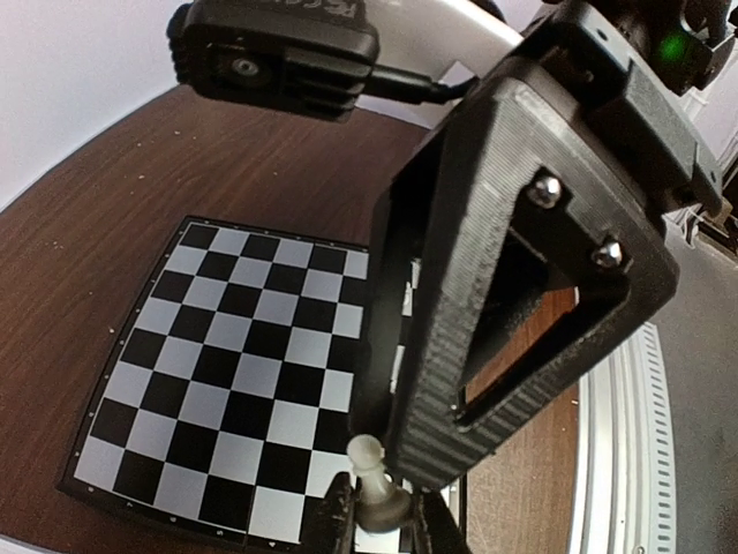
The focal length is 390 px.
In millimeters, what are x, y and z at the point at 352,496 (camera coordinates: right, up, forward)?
(-7, -51, 86)

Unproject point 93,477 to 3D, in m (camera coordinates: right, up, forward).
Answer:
(-0.191, -0.126, 0.191)

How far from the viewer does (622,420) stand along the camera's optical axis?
0.313 metres

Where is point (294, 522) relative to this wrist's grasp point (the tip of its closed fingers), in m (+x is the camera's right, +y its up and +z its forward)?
(-0.054, -0.093, 0.116)

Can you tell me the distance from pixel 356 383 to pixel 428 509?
0.042 metres

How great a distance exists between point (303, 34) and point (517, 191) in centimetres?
5.9

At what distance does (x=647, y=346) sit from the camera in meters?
0.380

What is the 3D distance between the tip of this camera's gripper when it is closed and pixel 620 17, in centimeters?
17.7

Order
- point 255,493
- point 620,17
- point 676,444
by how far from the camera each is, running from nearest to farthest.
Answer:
point 620,17 < point 255,493 < point 676,444

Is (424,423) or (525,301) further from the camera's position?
(525,301)

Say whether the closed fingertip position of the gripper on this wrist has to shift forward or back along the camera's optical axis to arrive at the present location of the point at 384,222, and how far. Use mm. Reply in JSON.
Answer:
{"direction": "forward", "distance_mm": 25}

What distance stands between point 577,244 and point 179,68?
0.111m

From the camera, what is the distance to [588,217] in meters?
0.071

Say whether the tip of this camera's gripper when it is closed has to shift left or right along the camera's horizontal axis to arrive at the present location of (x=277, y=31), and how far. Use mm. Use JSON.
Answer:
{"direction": "left", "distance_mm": 24}

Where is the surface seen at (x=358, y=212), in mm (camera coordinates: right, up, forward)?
(-24, 84, 428)

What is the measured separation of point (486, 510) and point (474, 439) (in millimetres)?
226

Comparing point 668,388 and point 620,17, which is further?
point 668,388

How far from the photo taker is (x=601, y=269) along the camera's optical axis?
7.7cm

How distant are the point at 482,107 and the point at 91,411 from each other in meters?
0.299

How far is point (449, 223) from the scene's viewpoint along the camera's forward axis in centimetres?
7.2

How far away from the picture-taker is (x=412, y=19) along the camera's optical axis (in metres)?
0.084

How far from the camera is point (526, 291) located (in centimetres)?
12.7

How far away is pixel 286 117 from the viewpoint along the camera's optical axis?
546 mm

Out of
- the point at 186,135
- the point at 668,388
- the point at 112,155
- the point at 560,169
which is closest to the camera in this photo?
the point at 560,169

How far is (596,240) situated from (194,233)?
1.161 feet

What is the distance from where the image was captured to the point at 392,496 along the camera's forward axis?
8.2 cm
